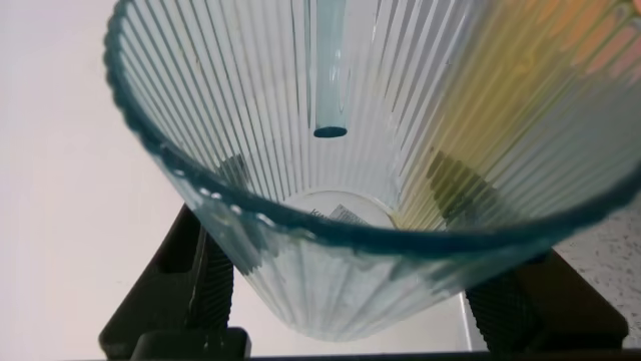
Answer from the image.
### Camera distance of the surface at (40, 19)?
The depth is 16 in.

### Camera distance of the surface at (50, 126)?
The depth is 16 in.

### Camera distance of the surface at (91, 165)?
The depth is 16 in.

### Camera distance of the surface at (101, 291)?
The depth is 17 in.

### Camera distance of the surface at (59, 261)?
The depth is 17 in.

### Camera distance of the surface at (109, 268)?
The depth is 17 in.

